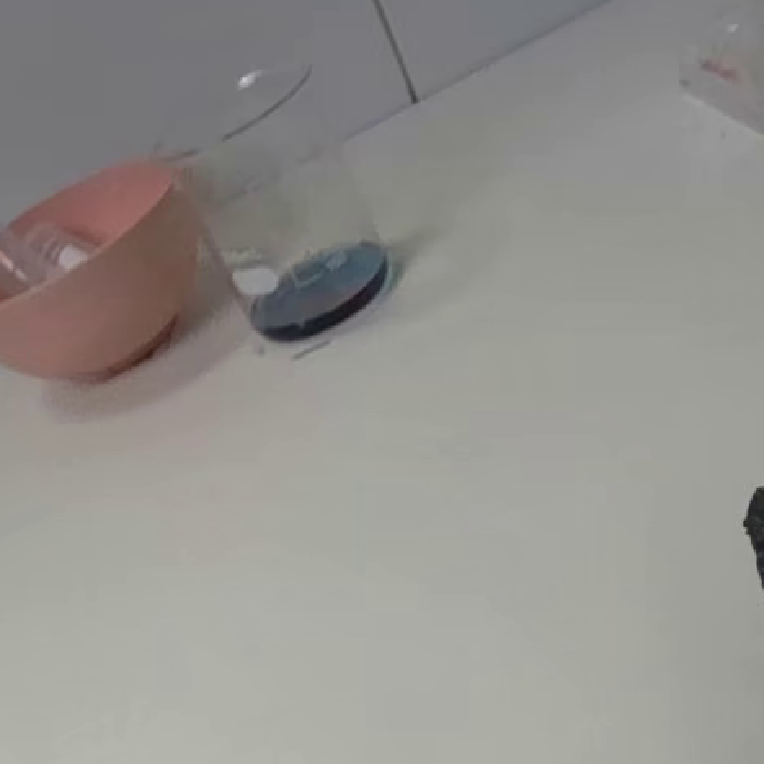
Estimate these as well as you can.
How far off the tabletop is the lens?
23.6 cm
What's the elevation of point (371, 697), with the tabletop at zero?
0.0 cm
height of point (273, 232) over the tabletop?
5.5 cm
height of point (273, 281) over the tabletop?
3.3 cm
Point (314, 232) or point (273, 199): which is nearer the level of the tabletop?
point (314, 232)
